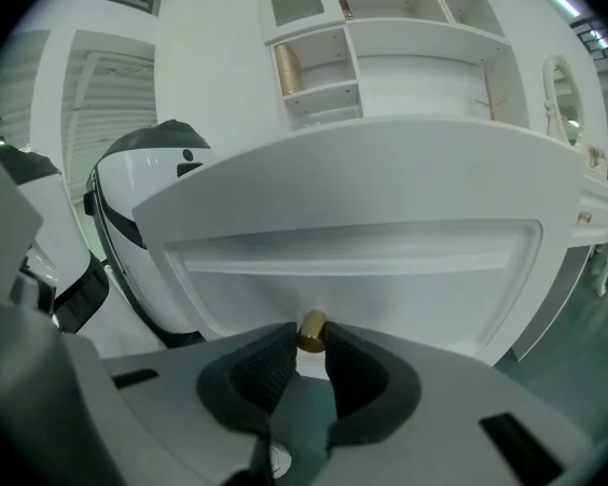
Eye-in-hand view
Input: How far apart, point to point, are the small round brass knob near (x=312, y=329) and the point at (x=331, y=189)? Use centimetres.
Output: approx 9.1 centimeters
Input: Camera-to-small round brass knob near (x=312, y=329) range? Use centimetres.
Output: 10.4 centimeters from the camera.
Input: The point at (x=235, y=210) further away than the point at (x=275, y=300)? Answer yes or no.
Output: No.
